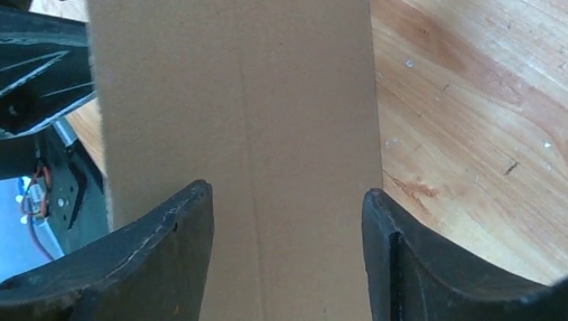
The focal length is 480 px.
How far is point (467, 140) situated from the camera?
205 mm

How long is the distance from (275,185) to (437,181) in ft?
0.265

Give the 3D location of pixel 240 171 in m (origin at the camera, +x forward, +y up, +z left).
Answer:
(0.172, -0.004, 0.015)

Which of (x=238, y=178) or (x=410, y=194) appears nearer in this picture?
(x=238, y=178)

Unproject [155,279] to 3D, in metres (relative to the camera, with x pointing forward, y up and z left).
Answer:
(0.096, -0.023, 0.025)

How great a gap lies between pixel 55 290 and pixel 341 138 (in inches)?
6.14

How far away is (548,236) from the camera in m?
0.188

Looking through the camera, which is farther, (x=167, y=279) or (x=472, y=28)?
(x=472, y=28)

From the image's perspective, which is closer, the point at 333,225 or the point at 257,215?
the point at 257,215

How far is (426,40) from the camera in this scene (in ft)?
0.691

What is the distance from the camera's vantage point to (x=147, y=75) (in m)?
0.143

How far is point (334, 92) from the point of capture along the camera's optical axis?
20.8cm

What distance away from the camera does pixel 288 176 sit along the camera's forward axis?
0.190 m

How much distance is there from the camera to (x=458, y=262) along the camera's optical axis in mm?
85

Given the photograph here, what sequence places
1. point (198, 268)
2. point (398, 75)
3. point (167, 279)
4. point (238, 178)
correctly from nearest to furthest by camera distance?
point (167, 279)
point (198, 268)
point (238, 178)
point (398, 75)

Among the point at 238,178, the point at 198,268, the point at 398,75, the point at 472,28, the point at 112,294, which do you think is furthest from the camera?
the point at 398,75

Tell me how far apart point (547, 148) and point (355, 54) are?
0.090m

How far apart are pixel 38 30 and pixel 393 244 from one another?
14.1cm

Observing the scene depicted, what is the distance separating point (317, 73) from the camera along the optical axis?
0.200 metres

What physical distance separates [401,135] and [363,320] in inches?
3.51

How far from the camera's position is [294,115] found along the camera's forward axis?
0.626ft

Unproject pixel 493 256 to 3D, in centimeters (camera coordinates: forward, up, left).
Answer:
(20.5, -4.1, -9.1)

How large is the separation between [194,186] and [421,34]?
129 millimetres
